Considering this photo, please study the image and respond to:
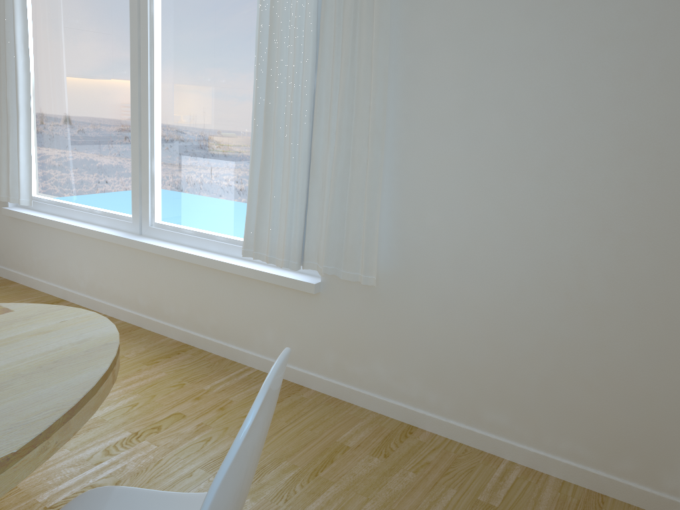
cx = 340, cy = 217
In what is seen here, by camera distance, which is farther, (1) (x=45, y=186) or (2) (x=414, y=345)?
(1) (x=45, y=186)

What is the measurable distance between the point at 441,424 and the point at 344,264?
792mm

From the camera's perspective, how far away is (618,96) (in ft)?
6.52

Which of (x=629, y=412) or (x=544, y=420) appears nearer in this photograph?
(x=629, y=412)

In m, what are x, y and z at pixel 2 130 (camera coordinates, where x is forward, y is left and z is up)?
(3.92, 2.25, 0.58)

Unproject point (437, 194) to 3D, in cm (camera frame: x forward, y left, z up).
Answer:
(239, -40, 9)

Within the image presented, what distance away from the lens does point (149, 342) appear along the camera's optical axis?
3322 mm

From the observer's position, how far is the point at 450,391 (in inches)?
97.1

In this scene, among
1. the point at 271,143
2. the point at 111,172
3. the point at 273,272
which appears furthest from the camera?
the point at 111,172

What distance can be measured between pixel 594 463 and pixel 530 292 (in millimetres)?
666

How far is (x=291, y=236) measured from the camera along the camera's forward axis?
105 inches

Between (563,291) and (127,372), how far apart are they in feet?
6.89

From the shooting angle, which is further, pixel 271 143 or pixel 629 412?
pixel 271 143

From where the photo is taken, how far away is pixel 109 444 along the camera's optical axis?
232 cm

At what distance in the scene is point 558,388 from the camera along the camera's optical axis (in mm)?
2218

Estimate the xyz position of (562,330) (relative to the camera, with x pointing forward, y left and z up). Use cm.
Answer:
(219, -83, -42)

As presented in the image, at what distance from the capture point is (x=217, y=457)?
2267mm

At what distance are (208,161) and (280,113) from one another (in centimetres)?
73

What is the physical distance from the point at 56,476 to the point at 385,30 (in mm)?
2077

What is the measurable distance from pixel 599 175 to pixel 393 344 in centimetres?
112

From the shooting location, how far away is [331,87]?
8.28 ft

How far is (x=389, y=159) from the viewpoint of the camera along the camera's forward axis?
2.49 meters

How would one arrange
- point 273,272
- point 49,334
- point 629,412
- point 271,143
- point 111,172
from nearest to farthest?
1. point 49,334
2. point 629,412
3. point 271,143
4. point 273,272
5. point 111,172
